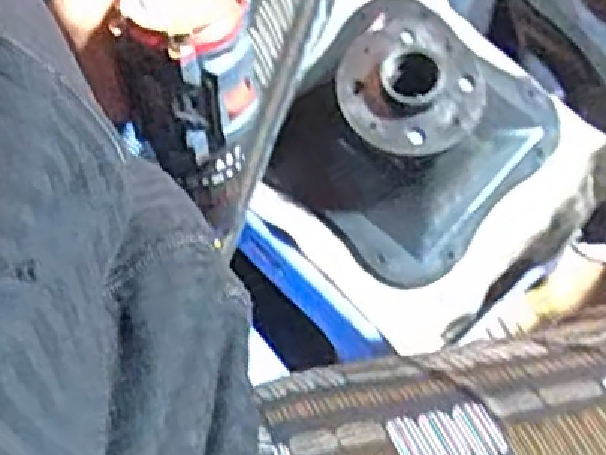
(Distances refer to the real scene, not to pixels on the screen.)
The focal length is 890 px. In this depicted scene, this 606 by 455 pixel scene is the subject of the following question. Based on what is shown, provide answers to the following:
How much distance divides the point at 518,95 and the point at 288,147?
181 mm

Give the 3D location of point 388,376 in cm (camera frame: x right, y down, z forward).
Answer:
(4.8, 8.2, 49.2)

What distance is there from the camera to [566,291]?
2.936 feet

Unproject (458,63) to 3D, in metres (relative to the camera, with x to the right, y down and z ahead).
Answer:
(0.106, -0.111, 0.600)

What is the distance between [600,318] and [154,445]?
289 millimetres

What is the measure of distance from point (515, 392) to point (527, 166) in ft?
0.801

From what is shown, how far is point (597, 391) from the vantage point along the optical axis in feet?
1.419

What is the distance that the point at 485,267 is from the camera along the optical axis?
25.72 inches

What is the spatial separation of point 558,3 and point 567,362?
466 mm

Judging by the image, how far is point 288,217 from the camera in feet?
2.122

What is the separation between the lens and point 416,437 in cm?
44.5

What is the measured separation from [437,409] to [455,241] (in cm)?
19.7

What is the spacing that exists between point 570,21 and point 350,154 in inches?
11.70

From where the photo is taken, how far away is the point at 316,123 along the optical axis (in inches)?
25.40

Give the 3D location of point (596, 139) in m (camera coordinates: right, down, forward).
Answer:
(0.226, -0.067, 0.673)

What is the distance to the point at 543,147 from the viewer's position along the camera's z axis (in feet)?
2.131

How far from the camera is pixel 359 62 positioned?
0.608 metres

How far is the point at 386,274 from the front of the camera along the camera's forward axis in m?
0.625
